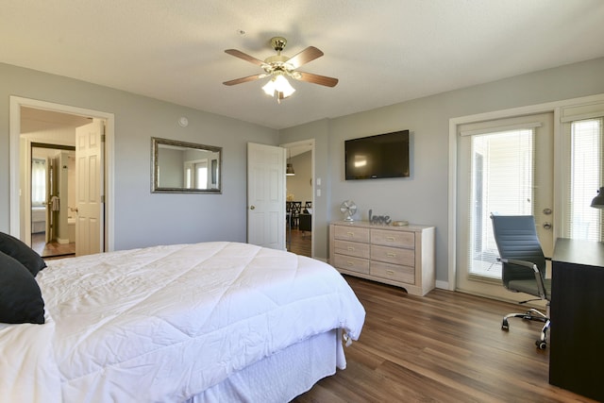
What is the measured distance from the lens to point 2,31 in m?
2.20

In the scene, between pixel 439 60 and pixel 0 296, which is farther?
pixel 439 60

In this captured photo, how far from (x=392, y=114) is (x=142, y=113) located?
3.32 meters

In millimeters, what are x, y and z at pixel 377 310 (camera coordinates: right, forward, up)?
(781, 2869, -1116)

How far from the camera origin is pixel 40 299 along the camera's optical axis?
1.04 meters

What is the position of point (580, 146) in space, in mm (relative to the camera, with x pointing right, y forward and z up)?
(2644, 2645, 519)

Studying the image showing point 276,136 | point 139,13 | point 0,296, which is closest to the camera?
point 0,296

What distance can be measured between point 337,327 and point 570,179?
2.75 m

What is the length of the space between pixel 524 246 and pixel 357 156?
2.31 meters

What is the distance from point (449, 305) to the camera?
2979 mm

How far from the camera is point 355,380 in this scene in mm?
1754

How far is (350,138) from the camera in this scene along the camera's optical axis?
14.3 ft

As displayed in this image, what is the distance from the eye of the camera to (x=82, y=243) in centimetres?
380

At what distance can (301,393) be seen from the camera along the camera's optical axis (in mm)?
1569

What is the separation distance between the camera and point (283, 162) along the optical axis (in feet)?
17.0

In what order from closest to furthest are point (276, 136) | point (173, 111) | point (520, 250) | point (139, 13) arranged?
point (139, 13) → point (520, 250) → point (173, 111) → point (276, 136)

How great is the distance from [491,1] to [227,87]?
102 inches

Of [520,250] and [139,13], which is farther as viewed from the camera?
[520,250]

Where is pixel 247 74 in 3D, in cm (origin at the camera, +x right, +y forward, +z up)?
(-57, 291, 133)

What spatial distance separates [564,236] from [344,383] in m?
2.62

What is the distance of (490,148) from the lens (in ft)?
10.5

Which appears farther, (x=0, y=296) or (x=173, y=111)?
(x=173, y=111)

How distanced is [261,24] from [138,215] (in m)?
2.78
